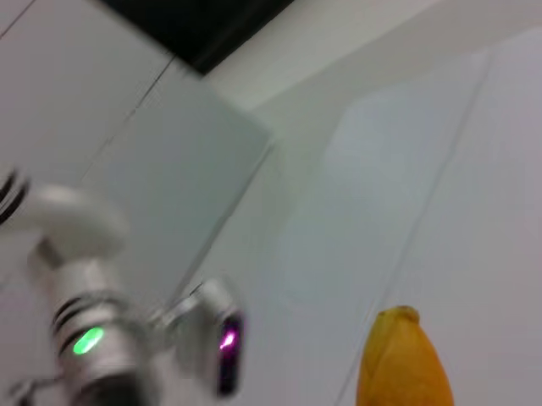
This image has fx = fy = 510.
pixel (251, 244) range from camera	1.07 meters
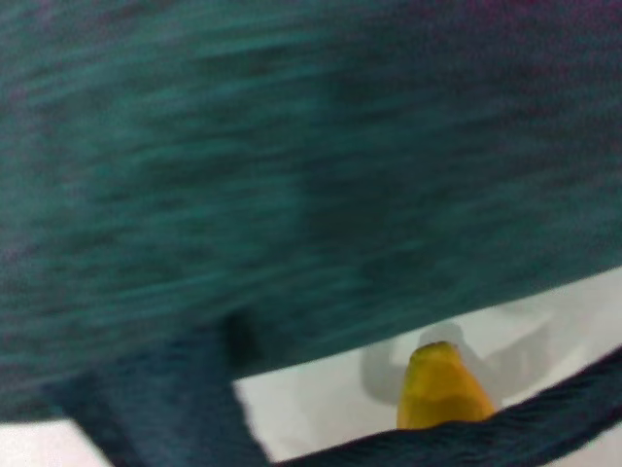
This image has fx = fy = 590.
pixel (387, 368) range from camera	0.20 meters
